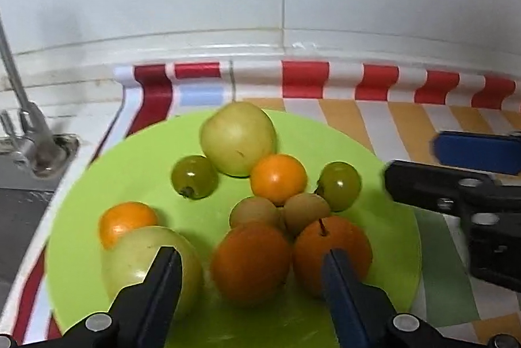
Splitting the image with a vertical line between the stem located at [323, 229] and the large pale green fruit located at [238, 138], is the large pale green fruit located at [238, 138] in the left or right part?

left

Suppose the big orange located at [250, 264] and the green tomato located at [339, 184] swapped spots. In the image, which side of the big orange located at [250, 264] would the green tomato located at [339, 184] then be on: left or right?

left

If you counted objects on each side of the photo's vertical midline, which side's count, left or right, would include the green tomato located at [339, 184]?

right

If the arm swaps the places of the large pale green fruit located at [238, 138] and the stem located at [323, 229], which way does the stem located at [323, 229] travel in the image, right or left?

left

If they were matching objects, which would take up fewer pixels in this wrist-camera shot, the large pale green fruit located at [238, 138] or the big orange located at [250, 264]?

the large pale green fruit

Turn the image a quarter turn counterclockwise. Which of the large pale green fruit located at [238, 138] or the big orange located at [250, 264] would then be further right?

the big orange

